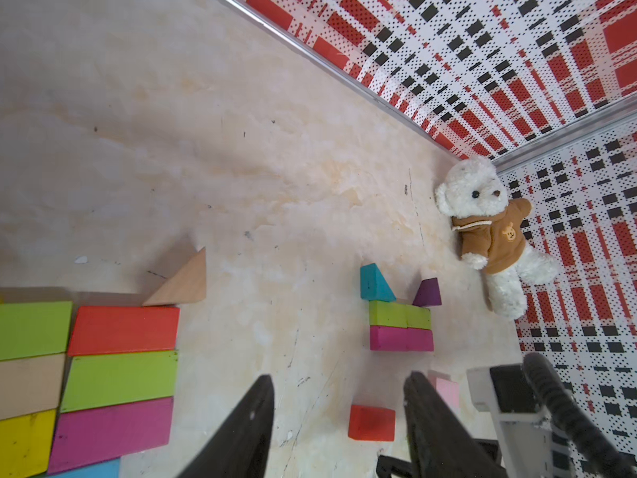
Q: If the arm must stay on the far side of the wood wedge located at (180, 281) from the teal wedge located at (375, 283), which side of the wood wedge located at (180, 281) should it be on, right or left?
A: Left.
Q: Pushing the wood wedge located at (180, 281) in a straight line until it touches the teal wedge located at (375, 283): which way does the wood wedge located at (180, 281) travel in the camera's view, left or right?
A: Right.
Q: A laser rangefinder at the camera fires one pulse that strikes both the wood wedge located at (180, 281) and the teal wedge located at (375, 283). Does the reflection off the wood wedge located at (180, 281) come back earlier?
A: Yes.
